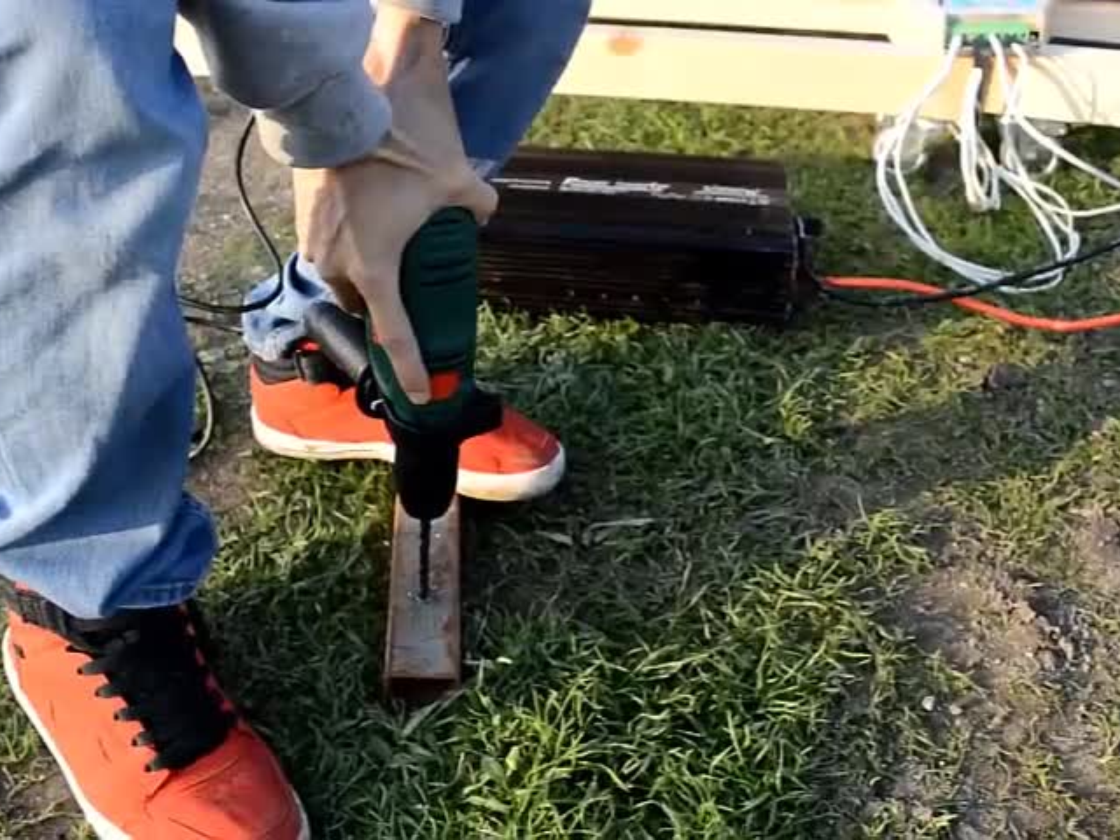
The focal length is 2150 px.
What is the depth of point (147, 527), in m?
1.56
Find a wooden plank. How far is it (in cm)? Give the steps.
Location: (424, 616)
Endpoints: (419, 700), (452, 503)
Size in the image = √((452 − 419)² + (700 − 503)²) = 200 px
Physical size ≈ 16.5 cm
Depth = focal length × physical size / size in the image = 2150 × 16.5 / 200 = 177.4 cm
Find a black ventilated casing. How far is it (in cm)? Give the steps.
Location: (648, 237)
Endpoints: (483, 230), (809, 247)
Size in the image = √((809 − 483)² + (247 − 230)²) = 326 px
Physical size ≈ 31.8 cm
Depth = focal length × physical size / size in the image = 2150 × 31.8 / 326 = 209.7 cm
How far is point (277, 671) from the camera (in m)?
1.78
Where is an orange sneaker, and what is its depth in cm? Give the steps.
Location: (347, 433)
Endpoints: (252, 391), (560, 475)
Size in the image = √((560 − 252)² + (475 − 391)²) = 319 px
Physical size ≈ 28.6 cm
Depth = focal length × physical size / size in the image = 2150 × 28.6 / 319 = 192.8 cm
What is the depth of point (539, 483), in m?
1.90
